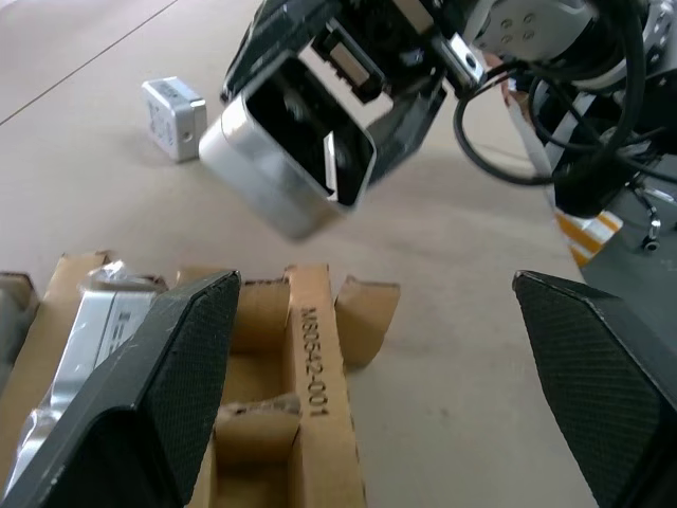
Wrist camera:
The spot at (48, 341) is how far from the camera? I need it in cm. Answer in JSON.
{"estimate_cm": 13.3}
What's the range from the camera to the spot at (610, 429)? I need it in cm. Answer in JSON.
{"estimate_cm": 6.7}
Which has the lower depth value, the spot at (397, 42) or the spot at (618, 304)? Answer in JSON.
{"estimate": "spot at (618, 304)"}
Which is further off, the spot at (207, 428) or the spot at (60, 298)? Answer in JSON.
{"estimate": "spot at (60, 298)"}
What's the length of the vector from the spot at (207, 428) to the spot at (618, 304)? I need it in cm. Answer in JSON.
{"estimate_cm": 8.1}
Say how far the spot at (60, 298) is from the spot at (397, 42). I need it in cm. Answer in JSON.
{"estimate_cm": 15.2}
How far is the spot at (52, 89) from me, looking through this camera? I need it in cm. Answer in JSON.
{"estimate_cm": 29.9}
